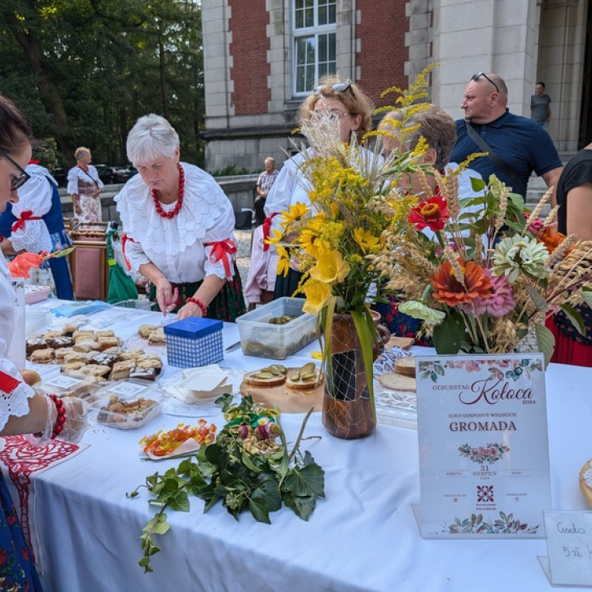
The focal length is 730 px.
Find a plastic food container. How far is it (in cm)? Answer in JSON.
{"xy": [277, 334], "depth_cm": 197.6}
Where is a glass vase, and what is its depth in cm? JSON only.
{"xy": [348, 380], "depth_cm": 145.8}
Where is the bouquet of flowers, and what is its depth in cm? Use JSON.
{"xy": [504, 268], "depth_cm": 113.8}
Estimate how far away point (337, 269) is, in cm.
132.9
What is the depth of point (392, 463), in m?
1.402
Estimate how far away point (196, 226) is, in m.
2.493
